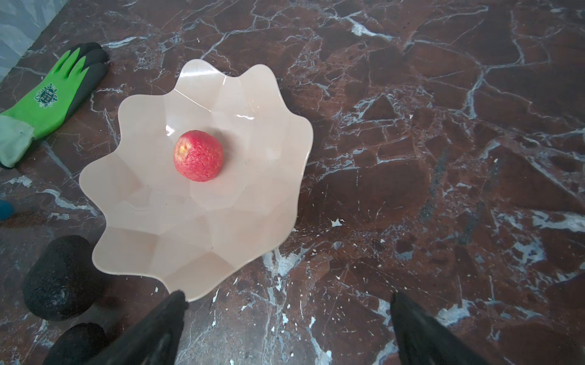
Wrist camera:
> Name the smaller of the two real objects: the fruit bowl seen at <186, 231> or the red fruit seen at <198, 147>.
red fruit
> To reach the green glove, does the red fruit seen at <198, 147> need to go left or right, judging by the image?
left
> i need to know: does the green glove go farther from the camera or closer to the camera when it's moved to the red fruit seen at <198, 147>?
closer
> Would carrying the green glove to the fruit bowl seen at <186, 231> move it farther from the camera or closer to the camera?
closer
> When the green glove is moved to the fruit bowl seen at <186, 231>, does it go right or left in the photo?
right
> The red fruit seen at <198, 147> doesn't move. Which direction in the frame, up or down, does the fruit bowl seen at <186, 231> have to travel to reach it?
up
